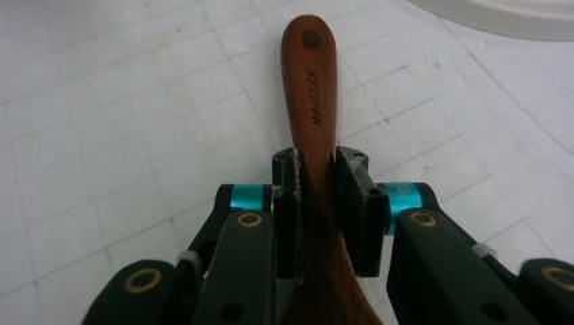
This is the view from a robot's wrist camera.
The spot at x=548, y=301 closer than the dark wooden spoon at x=310, y=87?
Answer: Yes.
Which is closest to the camera between the spot at x=335, y=122 and the spot at x=191, y=46?
Answer: The spot at x=335, y=122.
How far from the camera would you say the spot at x=559, y=209 is, in inches? A rough figure will do.
Answer: 4in.
Estimate the camera's range to the spot at x=7, y=132. Answer in inches. A rough figure will do.
Answer: 5in.
